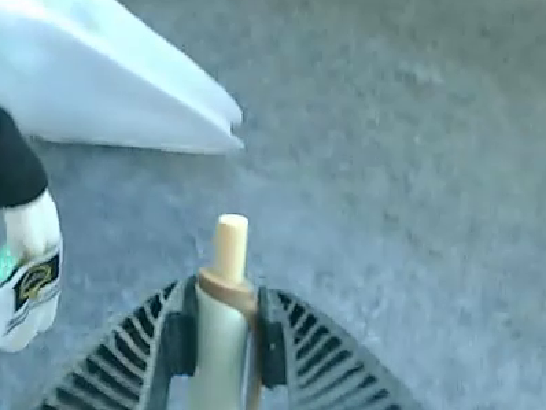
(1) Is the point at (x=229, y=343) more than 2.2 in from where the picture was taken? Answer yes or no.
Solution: Yes.
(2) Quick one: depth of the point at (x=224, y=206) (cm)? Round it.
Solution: 33 cm.
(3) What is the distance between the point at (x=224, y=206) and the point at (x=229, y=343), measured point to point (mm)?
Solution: 204 mm.
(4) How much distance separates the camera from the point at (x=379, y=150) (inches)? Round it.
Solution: 14 in.
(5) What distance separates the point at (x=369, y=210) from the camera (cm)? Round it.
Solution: 33 cm.
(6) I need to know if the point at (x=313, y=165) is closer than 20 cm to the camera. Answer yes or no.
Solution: No.
